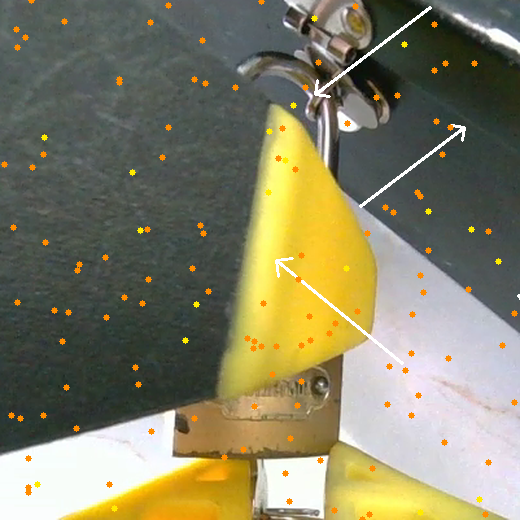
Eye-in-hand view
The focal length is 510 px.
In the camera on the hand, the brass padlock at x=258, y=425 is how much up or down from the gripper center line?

up 0.020m

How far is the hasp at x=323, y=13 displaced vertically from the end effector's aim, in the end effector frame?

up 0.076m

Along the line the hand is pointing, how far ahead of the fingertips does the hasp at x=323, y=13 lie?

about 0.031m

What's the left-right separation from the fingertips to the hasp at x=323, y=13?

right 0.006m

